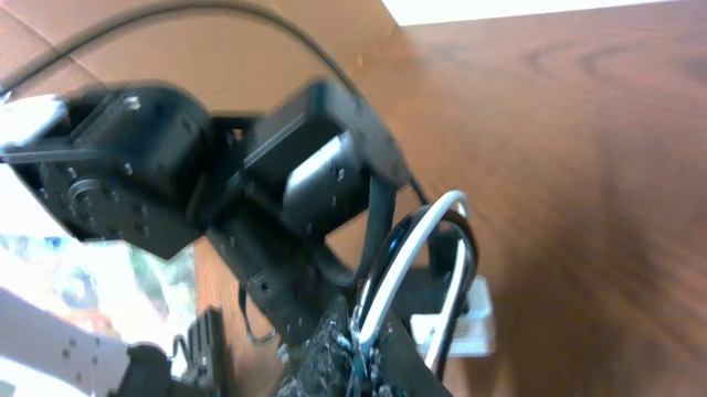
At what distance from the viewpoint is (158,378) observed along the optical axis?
401 millimetres

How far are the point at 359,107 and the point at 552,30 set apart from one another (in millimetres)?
467

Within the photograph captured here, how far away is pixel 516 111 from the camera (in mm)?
456

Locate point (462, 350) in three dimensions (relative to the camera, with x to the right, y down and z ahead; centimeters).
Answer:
(5.8, 7.9, 18.4)

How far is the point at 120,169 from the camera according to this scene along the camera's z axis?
0.147m

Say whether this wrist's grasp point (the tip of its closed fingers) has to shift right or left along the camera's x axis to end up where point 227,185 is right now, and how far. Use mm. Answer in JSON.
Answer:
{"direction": "left", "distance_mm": 58}

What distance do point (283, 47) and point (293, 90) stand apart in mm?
103

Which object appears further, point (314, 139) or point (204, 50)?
point (204, 50)

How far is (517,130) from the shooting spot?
0.438 m

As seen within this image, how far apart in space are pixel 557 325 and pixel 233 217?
0.862ft

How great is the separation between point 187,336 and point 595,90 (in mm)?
697

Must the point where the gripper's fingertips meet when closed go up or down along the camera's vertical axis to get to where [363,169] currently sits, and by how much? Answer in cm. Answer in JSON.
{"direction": "up", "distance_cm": 4.7}

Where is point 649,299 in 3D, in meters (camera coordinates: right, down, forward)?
(0.216, 0.074, 0.256)

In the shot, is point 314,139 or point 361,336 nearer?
point 361,336

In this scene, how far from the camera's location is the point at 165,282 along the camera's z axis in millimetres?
977

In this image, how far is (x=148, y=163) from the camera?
15.1cm

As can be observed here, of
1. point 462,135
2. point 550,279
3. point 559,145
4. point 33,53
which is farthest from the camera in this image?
point 33,53

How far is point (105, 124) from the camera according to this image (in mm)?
158

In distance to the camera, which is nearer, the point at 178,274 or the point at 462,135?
the point at 462,135

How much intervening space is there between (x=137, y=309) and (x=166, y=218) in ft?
3.235

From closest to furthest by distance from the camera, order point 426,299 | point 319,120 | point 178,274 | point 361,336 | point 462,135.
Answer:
1. point 361,336
2. point 319,120
3. point 426,299
4. point 462,135
5. point 178,274

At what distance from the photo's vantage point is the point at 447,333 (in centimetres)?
17.6

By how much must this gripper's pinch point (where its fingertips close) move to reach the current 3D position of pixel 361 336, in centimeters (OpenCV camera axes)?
(0.2, -0.7, -2.5)

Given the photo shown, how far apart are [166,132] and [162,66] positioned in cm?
73.9

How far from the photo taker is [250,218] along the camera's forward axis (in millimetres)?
194

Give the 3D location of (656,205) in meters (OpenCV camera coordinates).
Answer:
(0.249, 0.007, 0.289)

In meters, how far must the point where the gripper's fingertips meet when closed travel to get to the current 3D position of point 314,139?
0.090
